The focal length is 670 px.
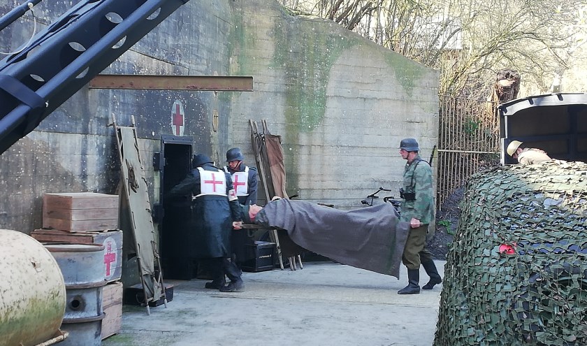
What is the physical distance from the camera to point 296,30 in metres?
11.6

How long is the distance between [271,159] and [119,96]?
361cm

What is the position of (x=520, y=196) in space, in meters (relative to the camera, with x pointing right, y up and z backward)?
(1.59, -0.17, -4.71)

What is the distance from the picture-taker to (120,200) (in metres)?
7.59

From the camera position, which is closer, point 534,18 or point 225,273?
point 225,273

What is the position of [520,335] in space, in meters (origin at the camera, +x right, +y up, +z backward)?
(1.40, -1.00, -4.13)

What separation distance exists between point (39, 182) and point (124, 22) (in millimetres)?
2141

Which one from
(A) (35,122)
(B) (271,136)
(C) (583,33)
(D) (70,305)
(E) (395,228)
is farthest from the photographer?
(C) (583,33)

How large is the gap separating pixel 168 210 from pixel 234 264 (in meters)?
1.35

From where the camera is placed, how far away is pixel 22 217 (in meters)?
5.96

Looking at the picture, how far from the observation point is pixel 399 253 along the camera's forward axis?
867 cm

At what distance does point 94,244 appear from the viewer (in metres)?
5.75

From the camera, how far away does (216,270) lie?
8867 millimetres

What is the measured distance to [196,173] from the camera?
8516 millimetres

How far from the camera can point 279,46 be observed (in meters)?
11.4

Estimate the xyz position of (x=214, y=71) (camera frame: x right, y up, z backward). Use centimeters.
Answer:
(-122, 158, -1045)

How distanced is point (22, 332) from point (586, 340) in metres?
3.41

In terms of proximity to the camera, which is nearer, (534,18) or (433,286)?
(433,286)

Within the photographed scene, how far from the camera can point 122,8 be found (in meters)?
5.02

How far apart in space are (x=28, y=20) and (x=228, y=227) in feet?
11.8

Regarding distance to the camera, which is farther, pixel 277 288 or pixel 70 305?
pixel 277 288

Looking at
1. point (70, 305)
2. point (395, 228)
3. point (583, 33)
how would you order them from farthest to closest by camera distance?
point (583, 33) > point (395, 228) > point (70, 305)

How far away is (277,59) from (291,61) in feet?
0.85
